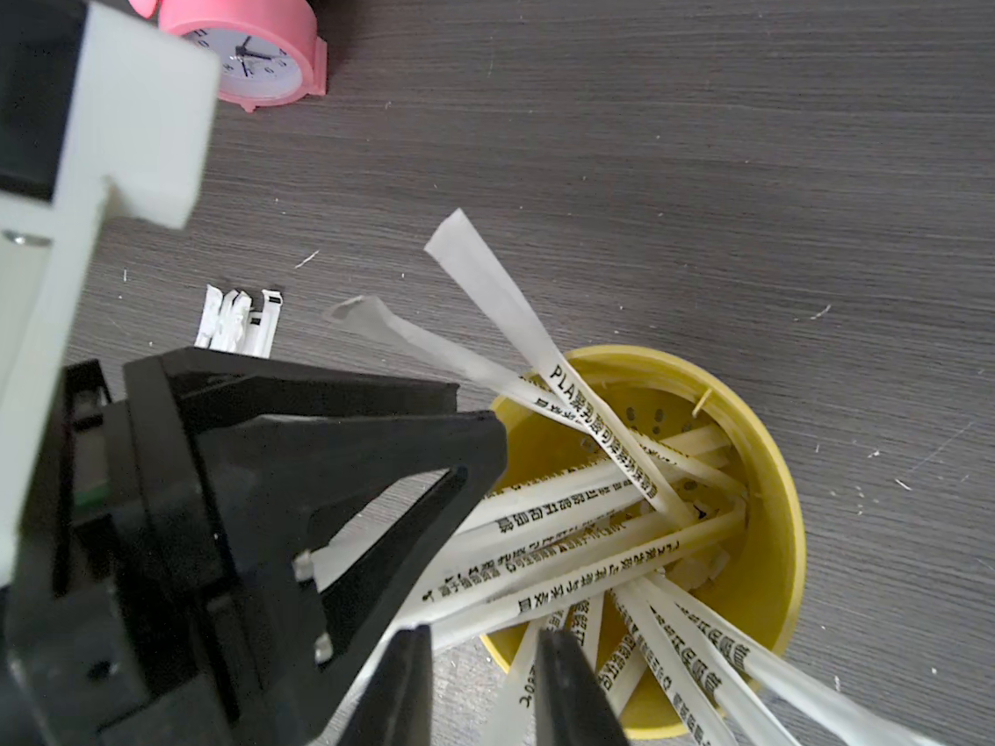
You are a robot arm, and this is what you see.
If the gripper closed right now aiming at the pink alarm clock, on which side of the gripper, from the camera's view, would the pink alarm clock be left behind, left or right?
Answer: left
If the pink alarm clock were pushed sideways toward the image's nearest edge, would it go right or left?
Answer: left
